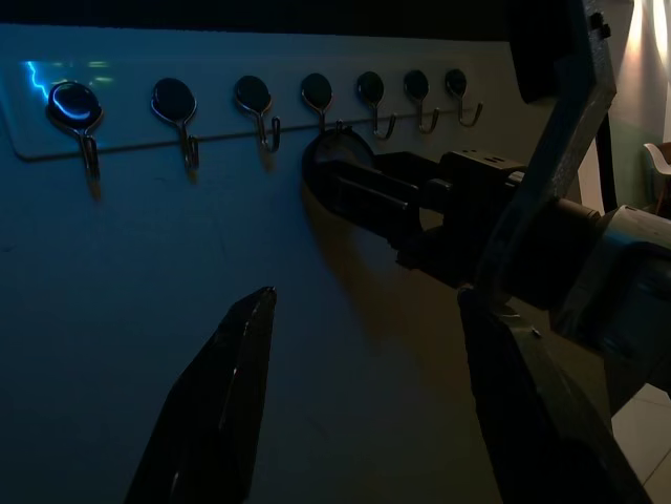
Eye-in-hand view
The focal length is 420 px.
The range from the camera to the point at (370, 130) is 0.272 m.
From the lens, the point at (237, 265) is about 0.211 m away.
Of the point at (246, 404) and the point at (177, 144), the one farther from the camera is the point at (177, 144).
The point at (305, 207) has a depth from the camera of 0.237 m.
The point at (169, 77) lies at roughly 0.197 m from the camera.
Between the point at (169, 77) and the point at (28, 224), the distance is 0.090 m.
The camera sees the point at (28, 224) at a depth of 0.160 m.
